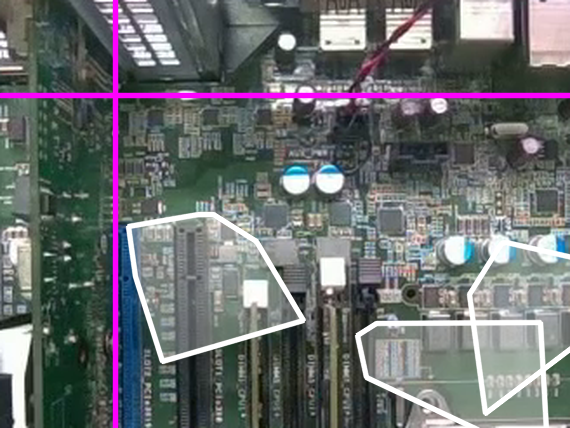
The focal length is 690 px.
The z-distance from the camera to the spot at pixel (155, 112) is 204 mm.
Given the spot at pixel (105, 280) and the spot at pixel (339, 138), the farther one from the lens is the spot at pixel (339, 138).
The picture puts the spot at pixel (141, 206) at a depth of 202 mm.
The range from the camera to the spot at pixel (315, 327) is 195 mm.
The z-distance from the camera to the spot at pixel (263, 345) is 197 mm.
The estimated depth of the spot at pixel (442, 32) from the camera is 189 mm.
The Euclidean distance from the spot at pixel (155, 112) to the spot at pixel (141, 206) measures 28 mm.
